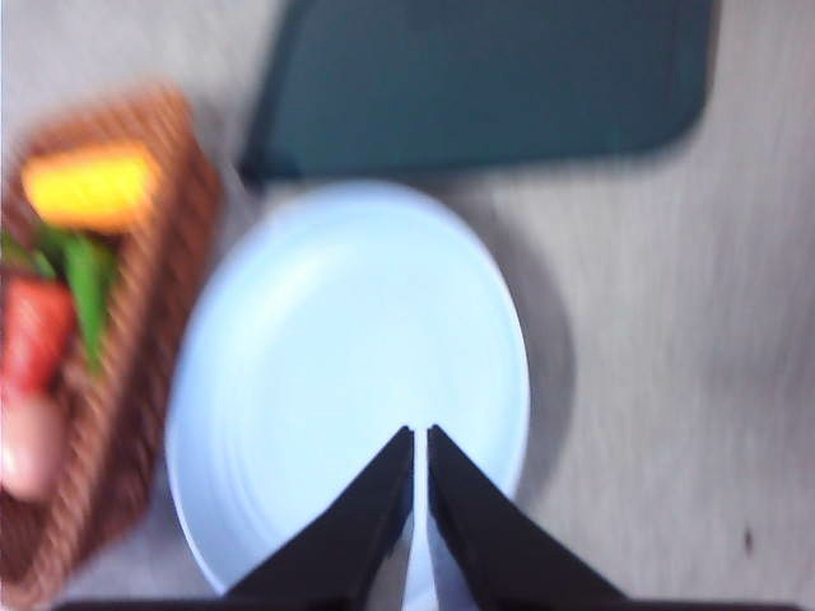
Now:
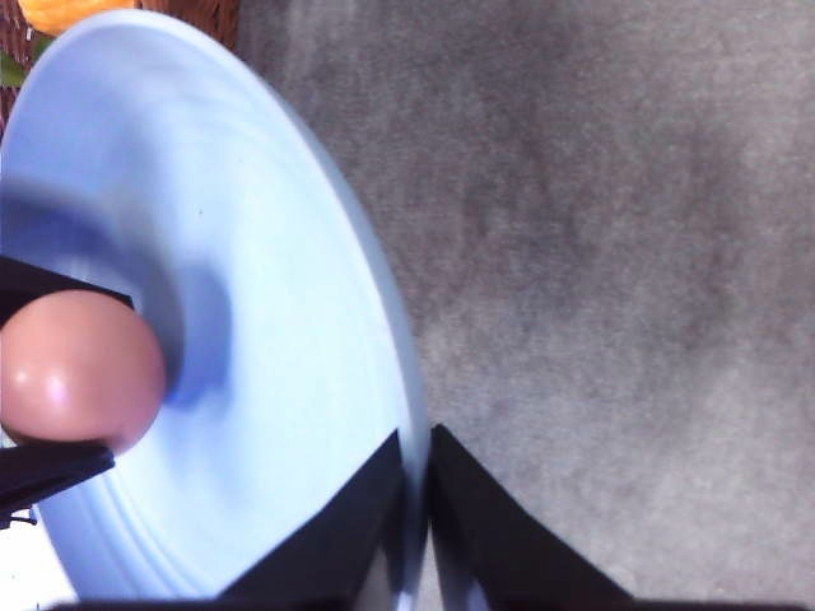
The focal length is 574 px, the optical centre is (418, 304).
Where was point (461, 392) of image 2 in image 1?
hidden
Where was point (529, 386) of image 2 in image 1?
hidden
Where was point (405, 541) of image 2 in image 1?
on the gripper
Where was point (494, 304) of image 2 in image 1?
hidden
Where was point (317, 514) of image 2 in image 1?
on the gripper
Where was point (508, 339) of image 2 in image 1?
hidden
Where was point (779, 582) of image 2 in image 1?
out of view
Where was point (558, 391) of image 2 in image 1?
hidden
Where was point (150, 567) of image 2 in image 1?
out of view
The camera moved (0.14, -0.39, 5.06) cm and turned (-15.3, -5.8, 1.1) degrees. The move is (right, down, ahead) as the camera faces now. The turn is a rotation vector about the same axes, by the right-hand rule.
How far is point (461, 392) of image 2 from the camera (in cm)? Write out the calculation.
Same point in image 1: hidden, so can't triangulate
Depth by eye ≈ 21.7 cm
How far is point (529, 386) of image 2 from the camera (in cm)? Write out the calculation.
Same point in image 1: hidden, so can't triangulate
Depth by eye ≈ 20.0 cm
